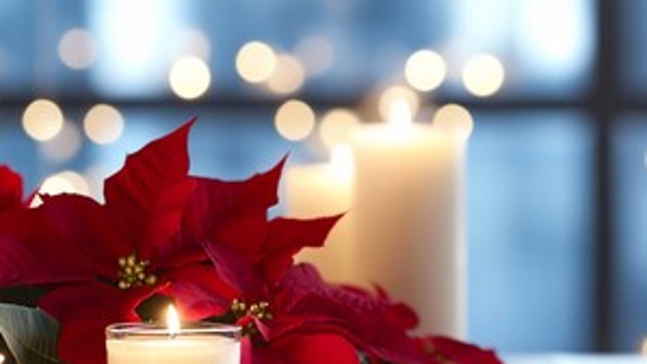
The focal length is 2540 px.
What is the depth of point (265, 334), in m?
1.256
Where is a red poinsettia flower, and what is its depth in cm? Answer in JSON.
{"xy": [308, 308], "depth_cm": 131.3}
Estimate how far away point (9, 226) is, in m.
1.300
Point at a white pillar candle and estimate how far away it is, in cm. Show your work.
Position in the image: (412, 217)
Opposite edges: (392, 111), (436, 332)
Size in pixels = √((436 - 392)² + (332 - 111)²) = 225 px
Real size ≈ 13.8 cm
Depth = focal length · real size / size in pixels = 2540 · 13.8 / 225 = 155.8 cm
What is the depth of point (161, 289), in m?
1.274
